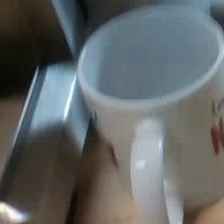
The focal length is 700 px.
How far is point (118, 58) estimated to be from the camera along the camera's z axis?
1.348ft

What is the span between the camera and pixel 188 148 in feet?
1.221

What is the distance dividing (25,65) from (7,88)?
0.022m

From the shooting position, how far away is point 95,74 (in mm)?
394

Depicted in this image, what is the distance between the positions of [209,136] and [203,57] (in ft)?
0.160

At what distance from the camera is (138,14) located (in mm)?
406

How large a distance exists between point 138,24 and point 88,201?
11.3cm

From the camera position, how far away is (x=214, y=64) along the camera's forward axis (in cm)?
38.3

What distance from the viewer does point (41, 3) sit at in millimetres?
432

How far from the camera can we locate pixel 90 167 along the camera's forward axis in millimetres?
458

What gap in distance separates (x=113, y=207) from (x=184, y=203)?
0.157ft

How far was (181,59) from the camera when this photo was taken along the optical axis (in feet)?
1.348

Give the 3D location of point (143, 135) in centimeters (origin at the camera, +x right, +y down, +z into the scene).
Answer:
(1.6, 1.2, 35.3)

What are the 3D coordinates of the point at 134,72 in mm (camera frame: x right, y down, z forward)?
(13, -24, 419)

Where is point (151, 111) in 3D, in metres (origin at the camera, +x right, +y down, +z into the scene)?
(0.020, 0.000, 0.352)

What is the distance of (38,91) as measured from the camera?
439mm

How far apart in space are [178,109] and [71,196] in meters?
0.099
